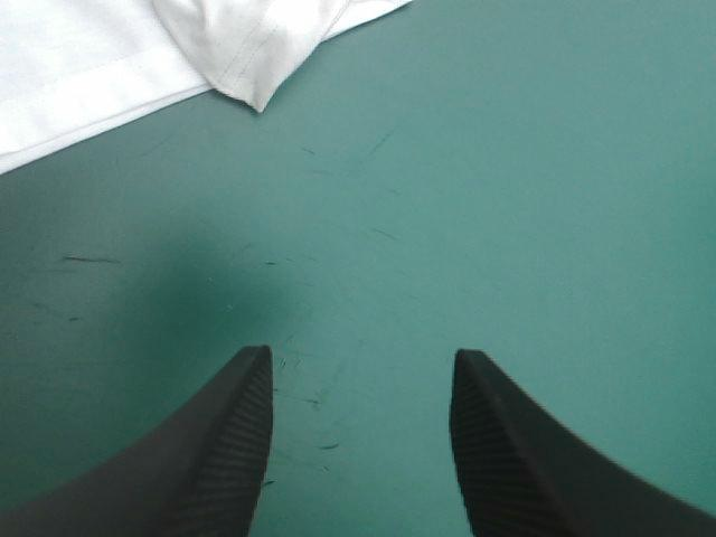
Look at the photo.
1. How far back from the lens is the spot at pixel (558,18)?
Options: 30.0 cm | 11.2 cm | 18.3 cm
30.0 cm
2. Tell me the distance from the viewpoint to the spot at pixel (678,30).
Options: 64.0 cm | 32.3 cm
32.3 cm
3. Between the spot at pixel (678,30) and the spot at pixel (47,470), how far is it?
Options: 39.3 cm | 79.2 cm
39.3 cm
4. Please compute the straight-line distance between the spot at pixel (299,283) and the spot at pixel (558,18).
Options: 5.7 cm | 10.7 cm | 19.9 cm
19.9 cm
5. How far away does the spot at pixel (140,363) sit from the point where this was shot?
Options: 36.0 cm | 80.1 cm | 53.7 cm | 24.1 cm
24.1 cm
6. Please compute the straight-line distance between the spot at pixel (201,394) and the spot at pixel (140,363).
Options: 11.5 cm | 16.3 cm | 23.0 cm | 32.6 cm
16.3 cm
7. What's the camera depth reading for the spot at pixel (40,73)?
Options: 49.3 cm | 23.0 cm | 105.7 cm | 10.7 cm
23.0 cm
